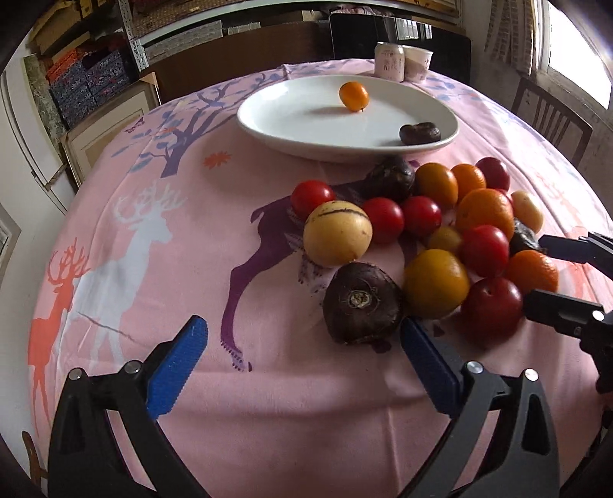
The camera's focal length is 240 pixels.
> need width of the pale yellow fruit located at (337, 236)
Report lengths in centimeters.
3.8 centimeters
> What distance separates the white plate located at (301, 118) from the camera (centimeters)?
25.9 centimeters
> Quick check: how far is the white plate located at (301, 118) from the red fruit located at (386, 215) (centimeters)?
19.5 centimeters
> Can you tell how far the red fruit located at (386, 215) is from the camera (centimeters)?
13.7 centimeters
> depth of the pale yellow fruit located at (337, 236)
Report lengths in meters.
0.121 meters
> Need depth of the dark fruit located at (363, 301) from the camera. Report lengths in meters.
0.110 meters
